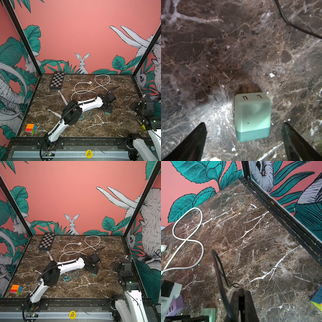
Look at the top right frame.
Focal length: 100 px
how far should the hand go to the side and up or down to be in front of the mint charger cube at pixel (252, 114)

0.010 m right, then 0.001 m up

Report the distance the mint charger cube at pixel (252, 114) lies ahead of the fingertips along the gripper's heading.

about 0.014 m

